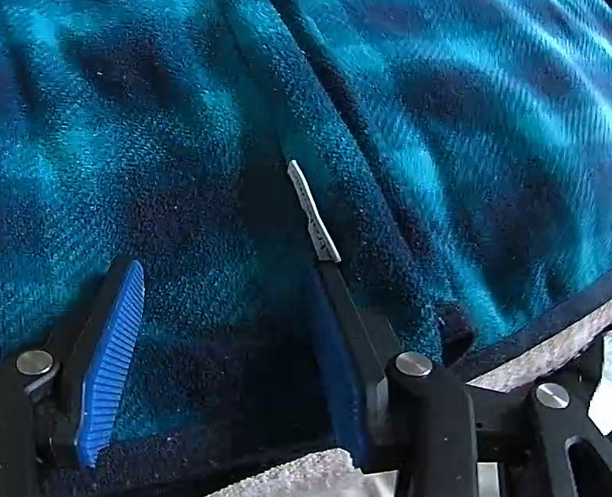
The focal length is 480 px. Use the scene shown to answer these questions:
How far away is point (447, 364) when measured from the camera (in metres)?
0.12

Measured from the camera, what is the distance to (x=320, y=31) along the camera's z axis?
0.15 m

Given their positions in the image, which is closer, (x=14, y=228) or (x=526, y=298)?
(x=14, y=228)

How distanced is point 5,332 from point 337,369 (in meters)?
0.08

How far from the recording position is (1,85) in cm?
12.7

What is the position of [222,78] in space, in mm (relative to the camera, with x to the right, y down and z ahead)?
(-26, -53, 144)

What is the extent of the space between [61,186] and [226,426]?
0.08m

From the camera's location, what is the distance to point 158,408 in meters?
0.11

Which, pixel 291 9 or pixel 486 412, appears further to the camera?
pixel 291 9

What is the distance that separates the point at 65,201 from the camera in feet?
0.39

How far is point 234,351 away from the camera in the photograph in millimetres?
117

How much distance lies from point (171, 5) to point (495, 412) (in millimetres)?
161

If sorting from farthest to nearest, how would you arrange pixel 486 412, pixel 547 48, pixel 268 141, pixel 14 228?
pixel 547 48, pixel 268 141, pixel 14 228, pixel 486 412

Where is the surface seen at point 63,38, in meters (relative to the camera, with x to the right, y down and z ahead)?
(-0.083, -0.071, 0.140)

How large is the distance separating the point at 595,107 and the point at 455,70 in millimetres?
68

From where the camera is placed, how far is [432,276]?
0.13 m

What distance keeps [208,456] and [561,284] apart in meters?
0.12

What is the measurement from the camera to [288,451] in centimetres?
11.1

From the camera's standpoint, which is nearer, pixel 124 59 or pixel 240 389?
pixel 240 389

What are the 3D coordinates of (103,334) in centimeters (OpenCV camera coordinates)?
(-3.8, 1.8, 8.6)

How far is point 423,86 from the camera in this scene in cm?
16.5

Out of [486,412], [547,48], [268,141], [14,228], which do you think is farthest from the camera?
[547,48]

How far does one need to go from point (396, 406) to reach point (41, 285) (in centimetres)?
8.6
